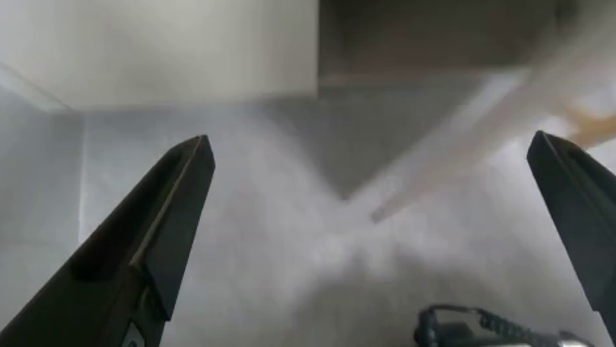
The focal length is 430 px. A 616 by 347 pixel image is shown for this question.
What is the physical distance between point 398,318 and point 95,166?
0.588 metres

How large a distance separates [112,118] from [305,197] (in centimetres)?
37.3

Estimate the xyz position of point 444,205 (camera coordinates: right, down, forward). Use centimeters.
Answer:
(24.8, 5.8, 76.3)

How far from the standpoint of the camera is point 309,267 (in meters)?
0.759

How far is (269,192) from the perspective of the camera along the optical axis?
0.777 meters

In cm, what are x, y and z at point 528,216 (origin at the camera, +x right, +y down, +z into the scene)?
(40.1, 7.8, 75.0)

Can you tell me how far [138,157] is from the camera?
77.9 cm

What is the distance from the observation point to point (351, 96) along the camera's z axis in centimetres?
79.5

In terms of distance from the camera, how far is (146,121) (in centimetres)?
79.1

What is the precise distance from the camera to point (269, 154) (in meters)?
0.781

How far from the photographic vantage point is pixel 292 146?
2.563 feet

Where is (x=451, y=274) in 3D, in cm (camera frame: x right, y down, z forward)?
(25.5, 17.9, 74.9)

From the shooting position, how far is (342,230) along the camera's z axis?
76.7 centimetres

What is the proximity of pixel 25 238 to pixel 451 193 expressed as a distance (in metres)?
0.657

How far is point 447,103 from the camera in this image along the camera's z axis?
78.0cm

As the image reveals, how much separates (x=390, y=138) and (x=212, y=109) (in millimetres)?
331

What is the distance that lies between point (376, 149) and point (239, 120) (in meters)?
0.253

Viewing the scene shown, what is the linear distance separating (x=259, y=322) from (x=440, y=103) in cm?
50.8
